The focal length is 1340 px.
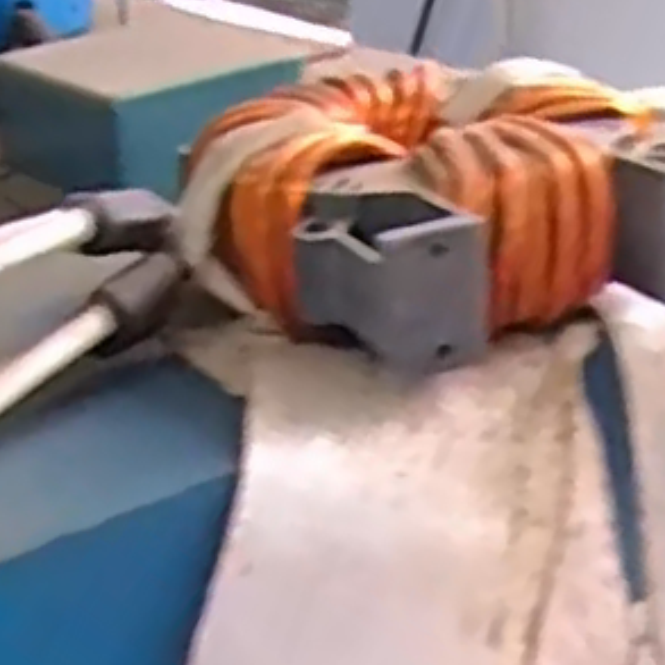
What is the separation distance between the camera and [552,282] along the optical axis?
12.97 inches

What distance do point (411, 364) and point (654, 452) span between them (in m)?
0.08

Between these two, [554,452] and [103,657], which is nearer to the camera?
[103,657]

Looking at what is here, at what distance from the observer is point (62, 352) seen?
0.31 metres

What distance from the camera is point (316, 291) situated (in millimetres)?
319

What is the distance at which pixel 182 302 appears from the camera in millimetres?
354

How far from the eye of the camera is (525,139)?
324mm

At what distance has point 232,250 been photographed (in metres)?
0.35

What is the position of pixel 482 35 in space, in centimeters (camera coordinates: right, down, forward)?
(18.2, -36.2, 162.1)

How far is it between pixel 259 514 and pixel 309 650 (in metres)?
0.03

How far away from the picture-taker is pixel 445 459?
310 millimetres

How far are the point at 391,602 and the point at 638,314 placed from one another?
0.344ft

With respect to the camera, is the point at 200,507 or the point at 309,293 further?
the point at 309,293

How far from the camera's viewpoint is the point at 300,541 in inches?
11.48

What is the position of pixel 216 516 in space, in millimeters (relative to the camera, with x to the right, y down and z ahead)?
(-25, 40, 292)

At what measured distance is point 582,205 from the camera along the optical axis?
32.8cm

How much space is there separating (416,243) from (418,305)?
0.01 meters

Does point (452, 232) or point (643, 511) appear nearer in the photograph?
point (452, 232)

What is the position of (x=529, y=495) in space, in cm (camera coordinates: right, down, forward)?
(4.5, 3.7, 31.3)

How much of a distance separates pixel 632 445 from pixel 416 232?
0.306 ft
